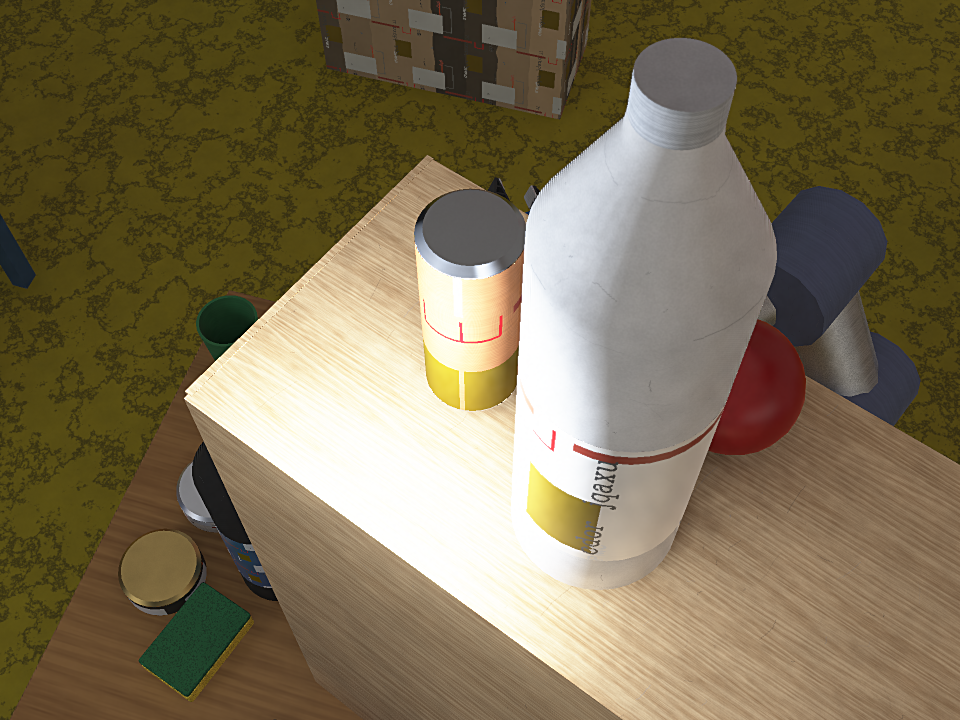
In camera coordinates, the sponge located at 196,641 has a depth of 111.1 centimetres.
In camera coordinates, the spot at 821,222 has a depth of 93.2 centimetres.
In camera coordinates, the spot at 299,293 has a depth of 66.2 centimetres.
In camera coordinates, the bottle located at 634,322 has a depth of 36.4 centimetres.
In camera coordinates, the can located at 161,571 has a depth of 114.0 centimetres.
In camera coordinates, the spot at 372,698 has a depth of 96.5 centimetres.
